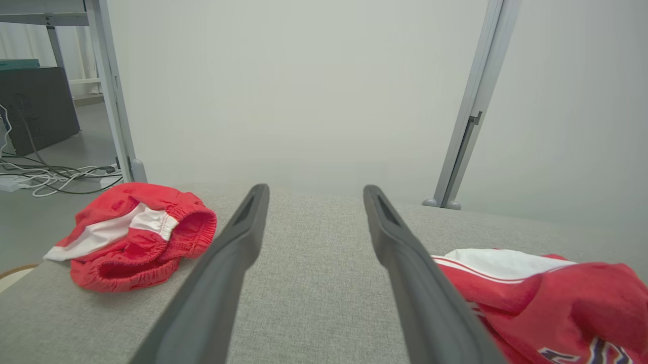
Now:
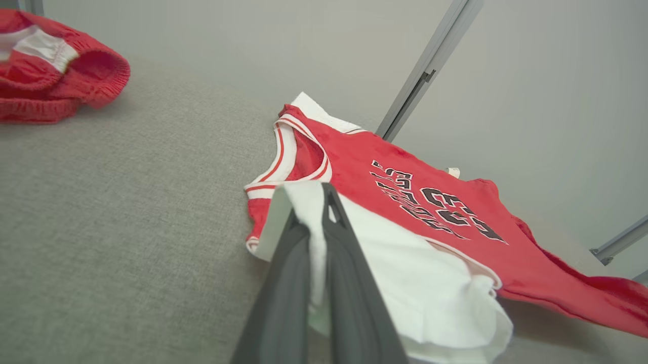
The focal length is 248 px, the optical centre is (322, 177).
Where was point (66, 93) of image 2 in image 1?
[172, 254]
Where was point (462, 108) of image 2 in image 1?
[525, 139]
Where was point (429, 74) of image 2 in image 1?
[476, 116]
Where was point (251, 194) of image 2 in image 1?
hidden
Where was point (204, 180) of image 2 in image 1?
[294, 314]
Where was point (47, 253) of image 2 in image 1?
out of view
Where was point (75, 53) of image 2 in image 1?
[175, 222]
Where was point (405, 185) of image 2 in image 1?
hidden
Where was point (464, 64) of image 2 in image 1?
[511, 97]
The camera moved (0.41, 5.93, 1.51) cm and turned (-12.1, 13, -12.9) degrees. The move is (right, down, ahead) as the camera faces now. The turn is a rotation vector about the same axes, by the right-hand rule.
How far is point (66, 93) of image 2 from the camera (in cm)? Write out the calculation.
In image 1: (172, 254)
Lens distortion: too large to triangulate
Estimated depth ≈ 19.7 cm
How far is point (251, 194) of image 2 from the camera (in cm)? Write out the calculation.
In image 1: hidden, so can't triangulate
Estimated depth ≈ 22.0 cm
